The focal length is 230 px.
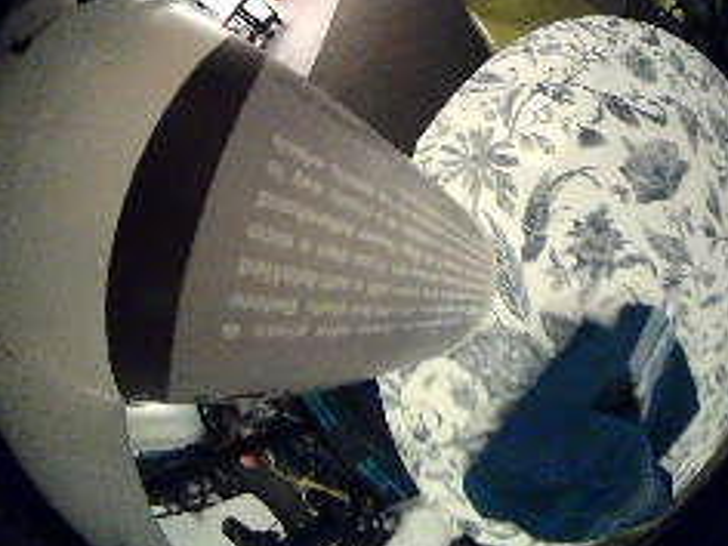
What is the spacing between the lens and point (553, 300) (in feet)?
0.67

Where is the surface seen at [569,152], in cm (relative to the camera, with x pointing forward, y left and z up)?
(18.5, -24.1, 12.8)

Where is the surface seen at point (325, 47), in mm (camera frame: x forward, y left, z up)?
(1613, 420, 2207)

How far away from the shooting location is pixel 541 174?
0.678ft

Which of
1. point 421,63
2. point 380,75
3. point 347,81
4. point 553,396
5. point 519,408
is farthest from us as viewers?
point 347,81

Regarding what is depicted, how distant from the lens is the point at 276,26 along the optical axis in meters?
2.29

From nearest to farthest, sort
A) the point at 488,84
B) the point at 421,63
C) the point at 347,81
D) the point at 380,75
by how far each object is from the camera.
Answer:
the point at 488,84, the point at 421,63, the point at 380,75, the point at 347,81

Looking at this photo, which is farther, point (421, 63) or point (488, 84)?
point (421, 63)

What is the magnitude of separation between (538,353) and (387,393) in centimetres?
19.5

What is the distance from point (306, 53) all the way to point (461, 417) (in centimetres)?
304.6

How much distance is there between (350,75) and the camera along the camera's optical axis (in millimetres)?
1407

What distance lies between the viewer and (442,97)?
1030 mm

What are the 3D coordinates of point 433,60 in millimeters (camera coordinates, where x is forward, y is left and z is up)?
(1041, -443, 1330)

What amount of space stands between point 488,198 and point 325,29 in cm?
301.3

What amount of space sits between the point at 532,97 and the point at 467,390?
37.9cm

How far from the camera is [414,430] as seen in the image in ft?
0.94

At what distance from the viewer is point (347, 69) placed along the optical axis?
1.43 meters

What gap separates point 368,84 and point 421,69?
40.4 centimetres

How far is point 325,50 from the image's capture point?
160.7 centimetres

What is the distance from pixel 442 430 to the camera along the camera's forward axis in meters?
0.27

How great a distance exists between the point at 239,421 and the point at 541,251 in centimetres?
68.0

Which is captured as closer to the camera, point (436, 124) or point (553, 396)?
point (553, 396)

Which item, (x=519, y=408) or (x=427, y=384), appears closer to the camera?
(x=519, y=408)
